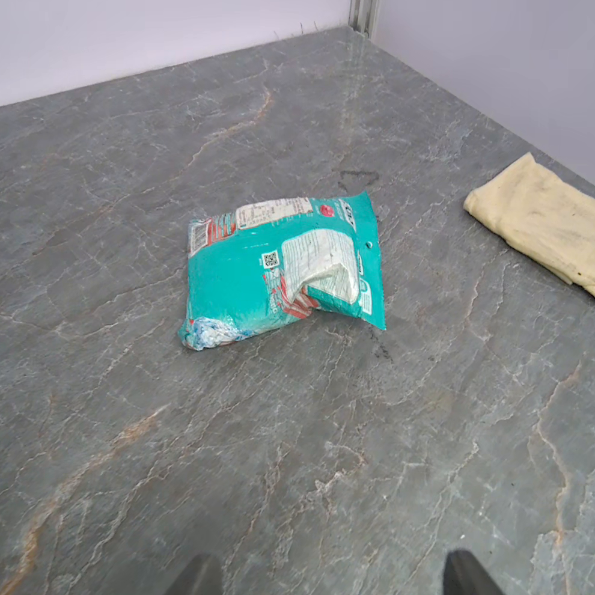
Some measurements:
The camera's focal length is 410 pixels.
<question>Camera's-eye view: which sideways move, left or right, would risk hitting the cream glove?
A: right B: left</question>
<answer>A</answer>
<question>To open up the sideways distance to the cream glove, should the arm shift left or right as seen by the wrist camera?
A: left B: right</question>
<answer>A</answer>
